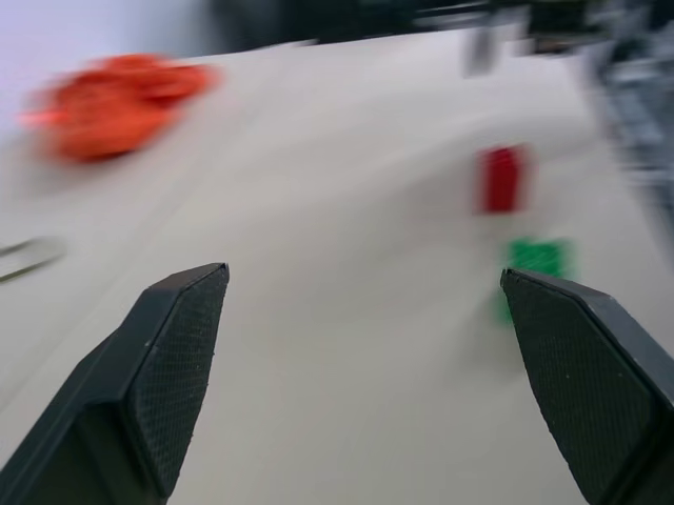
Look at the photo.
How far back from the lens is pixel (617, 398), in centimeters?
Somewhere near 6.3 cm.
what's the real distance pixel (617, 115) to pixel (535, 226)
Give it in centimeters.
It comes to 21.3 cm.
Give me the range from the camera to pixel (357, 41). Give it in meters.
About 0.801 m from the camera.
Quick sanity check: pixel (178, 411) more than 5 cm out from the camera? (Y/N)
Y
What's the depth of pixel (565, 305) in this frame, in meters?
The camera is 0.076 m from pixel (565, 305).
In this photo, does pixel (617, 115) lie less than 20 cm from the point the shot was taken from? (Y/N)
N
